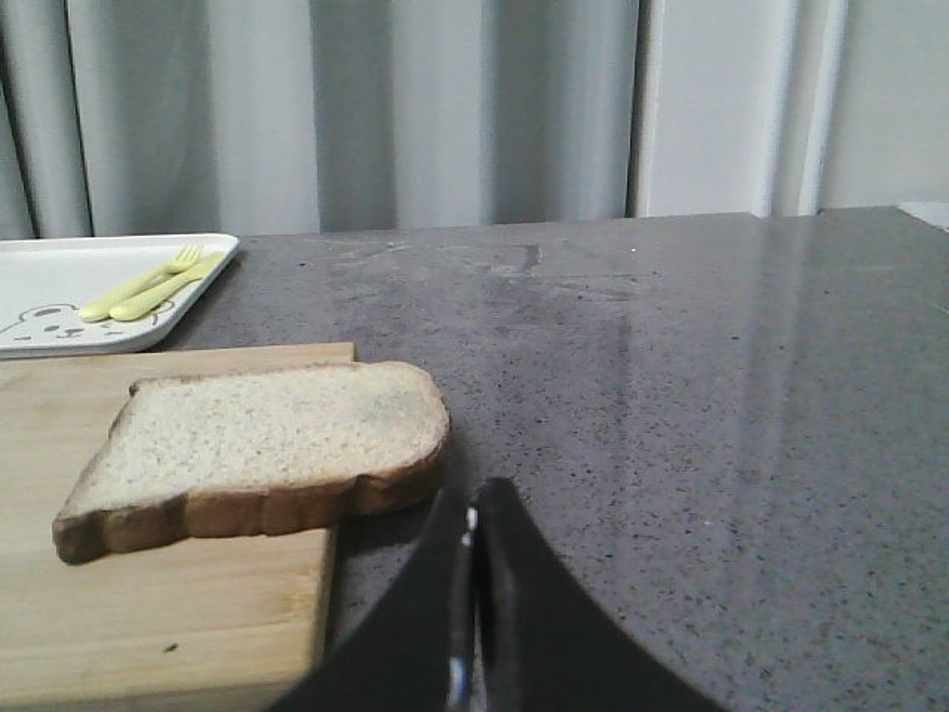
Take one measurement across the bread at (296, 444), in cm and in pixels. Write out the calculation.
Actual size ≈ 13.6 cm
Opposite edges: (81, 476), (447, 423)
Size in the image = √((447 - 81)² + (476 - 423)²) = 370 px
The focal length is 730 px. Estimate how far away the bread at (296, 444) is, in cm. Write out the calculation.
Depth = focal length · actual size / size in the image = 730 · 13.6 / 370 = 26.8 cm
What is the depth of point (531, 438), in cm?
35.0
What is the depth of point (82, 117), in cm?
69.9
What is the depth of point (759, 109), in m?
0.73
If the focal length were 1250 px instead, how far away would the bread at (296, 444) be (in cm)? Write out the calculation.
Depth = focal length · actual size / size in the image = 1250 · 13.6 / 370 = 45.9 cm
